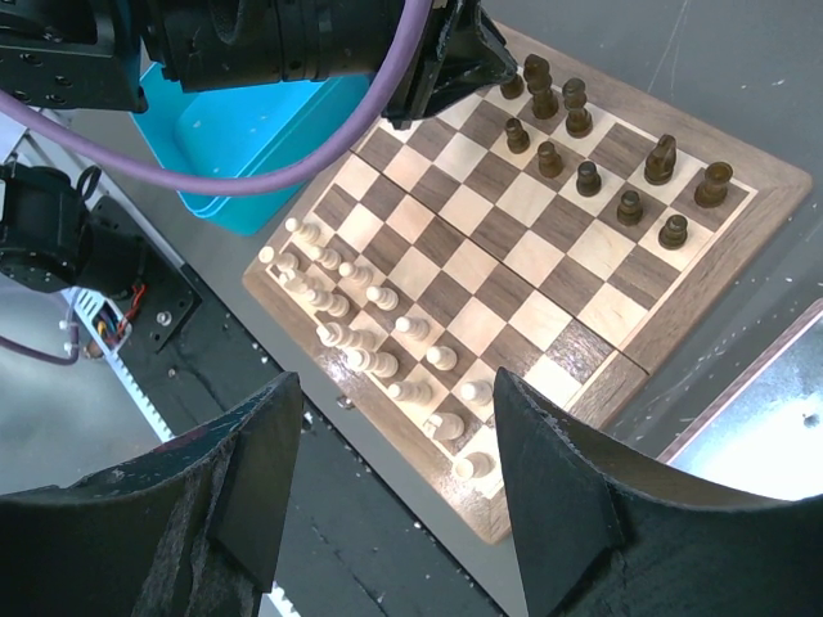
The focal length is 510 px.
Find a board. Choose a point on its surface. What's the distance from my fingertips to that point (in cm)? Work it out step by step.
Where the fingertips would meet: at (398, 381), depth ≈ 14.9 cm
Board: at (527, 279), depth ≈ 33.0 cm
Forward = object depth - fingertip depth = 33.0 - 14.9 = 18.1 cm
Right of the fingertips ≈ 8.0 cm
Down from the fingertips ≈ -4.2 cm
Total distance = sqrt(forward^2 + right^2 + down^2) = sqrt(18.1^2 + 8.0^2 + (-4.2)^2) = 20.2 cm
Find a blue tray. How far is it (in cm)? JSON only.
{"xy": [241, 131], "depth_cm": 49.3}
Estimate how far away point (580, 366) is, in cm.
30.7
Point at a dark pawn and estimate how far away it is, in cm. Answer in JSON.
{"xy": [661, 160], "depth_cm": 28.2}
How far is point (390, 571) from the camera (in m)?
0.353
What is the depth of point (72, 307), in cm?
54.0
